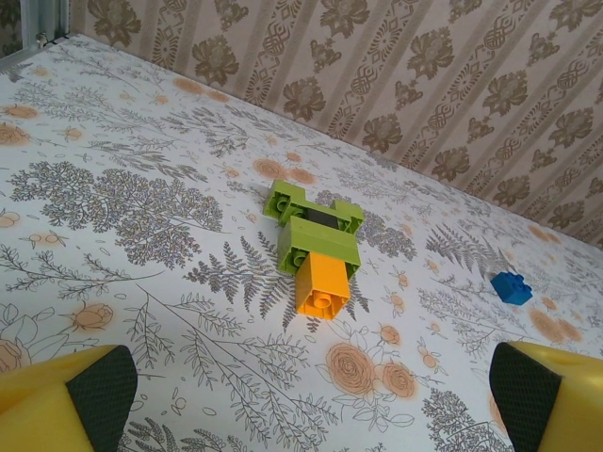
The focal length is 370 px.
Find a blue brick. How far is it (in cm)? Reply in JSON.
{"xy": [510, 286], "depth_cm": 42.1}
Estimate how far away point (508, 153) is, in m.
0.631
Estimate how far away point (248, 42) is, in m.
0.517
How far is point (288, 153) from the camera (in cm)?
46.7
